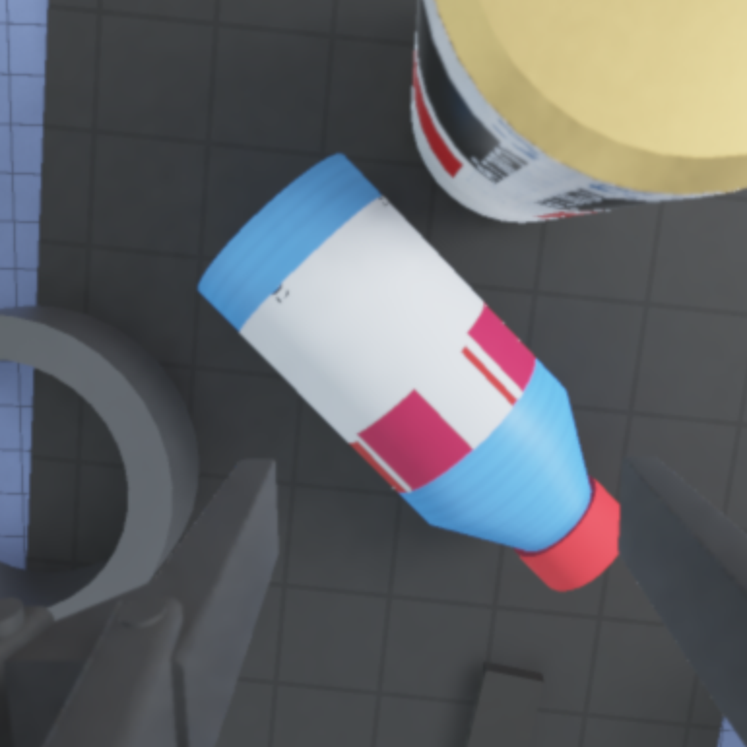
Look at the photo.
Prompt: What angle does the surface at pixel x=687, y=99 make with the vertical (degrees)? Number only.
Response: 90

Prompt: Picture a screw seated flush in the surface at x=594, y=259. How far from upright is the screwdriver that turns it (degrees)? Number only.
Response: 0

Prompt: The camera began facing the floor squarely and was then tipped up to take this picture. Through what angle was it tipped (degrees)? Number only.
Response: 12

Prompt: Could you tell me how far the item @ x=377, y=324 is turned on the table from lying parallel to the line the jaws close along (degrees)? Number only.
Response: 47

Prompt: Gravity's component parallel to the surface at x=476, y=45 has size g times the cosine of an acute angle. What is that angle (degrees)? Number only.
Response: 45

